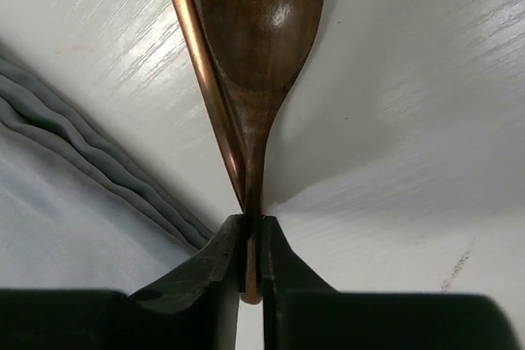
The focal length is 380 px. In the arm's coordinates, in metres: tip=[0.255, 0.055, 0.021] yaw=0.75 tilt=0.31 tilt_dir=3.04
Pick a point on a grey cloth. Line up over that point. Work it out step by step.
Grey cloth: pixel (52, 208)
Going straight down, the gripper lands at: (258, 209)
Gap right in the image ~ -0.098 m
Gap up in the image ~ -0.014 m
Image right, in the arm's axes = (cos(yaw), sin(yaw)) = (cos(0.75), sin(0.75)) = (0.732, 0.682)
Image up, in the arm's axes = (-sin(yaw), cos(yaw)) = (-0.682, 0.732)
Move = gap right * image right + gap up * image up = -0.098 * (0.732, 0.682) + (-0.014) * (-0.682, 0.732) = (-0.062, -0.077) m
Goal = tip + move = (0.255, 0.055) + (-0.062, -0.077) = (0.193, -0.022) m
Distance to move = sqrt((-0.062)**2 + (-0.077)**2) = 0.099 m
Already lined up (within 0.02 m)? 0.099 >= 0.02, so no
